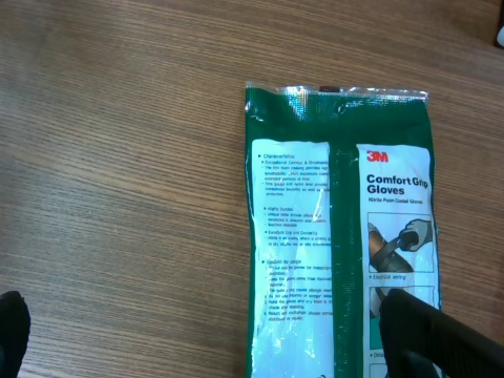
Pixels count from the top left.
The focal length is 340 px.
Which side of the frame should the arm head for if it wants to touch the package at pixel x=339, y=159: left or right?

Right.

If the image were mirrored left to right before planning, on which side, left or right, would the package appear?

Left.

